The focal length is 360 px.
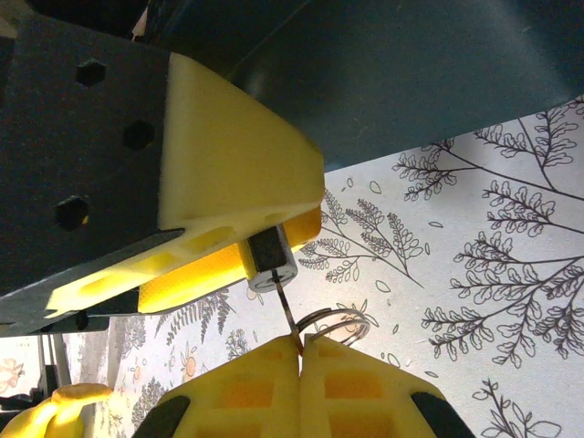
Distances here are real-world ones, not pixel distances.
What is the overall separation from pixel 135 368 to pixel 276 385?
0.236m

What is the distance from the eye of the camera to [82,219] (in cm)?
6.3

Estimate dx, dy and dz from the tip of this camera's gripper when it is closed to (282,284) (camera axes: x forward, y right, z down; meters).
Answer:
(0.001, -0.004, -0.018)

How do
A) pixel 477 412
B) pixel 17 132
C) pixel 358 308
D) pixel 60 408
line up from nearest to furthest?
1. pixel 17 132
2. pixel 477 412
3. pixel 358 308
4. pixel 60 408

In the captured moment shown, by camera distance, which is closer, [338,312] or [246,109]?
[246,109]

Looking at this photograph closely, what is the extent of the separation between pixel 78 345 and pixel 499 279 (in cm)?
43.6

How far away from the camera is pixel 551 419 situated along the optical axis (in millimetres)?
80

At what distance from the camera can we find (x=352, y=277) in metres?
0.132

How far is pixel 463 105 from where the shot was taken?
0.082 meters

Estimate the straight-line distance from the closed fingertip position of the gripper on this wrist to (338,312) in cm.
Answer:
3.9

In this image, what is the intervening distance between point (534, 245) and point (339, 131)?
5.9 cm

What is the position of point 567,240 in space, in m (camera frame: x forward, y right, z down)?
(0.086, 0.066, 0.005)

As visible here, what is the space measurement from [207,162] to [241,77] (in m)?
0.030

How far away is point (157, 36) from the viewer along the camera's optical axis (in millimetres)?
86

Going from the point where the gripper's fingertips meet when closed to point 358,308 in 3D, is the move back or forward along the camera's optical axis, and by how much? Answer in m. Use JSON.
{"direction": "forward", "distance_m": 0.034}

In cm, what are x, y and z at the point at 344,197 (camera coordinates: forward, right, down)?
(14.5, 2.0, -0.9)

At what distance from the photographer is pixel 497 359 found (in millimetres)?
91

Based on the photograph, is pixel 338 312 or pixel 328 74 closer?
pixel 328 74

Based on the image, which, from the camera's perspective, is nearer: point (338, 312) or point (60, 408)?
point (338, 312)

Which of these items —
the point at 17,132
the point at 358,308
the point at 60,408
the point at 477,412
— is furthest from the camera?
the point at 60,408

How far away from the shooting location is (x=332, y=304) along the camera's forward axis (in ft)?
0.447

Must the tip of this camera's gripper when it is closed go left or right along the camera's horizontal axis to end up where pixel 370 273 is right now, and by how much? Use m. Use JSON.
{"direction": "right", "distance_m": 0.026}

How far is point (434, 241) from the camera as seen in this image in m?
0.111

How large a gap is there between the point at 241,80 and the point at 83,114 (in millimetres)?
36

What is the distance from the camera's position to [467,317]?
9.9 cm

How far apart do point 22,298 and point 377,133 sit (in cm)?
8.9

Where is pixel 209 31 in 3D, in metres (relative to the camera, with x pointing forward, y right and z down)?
(0.073, -0.018, -0.039)
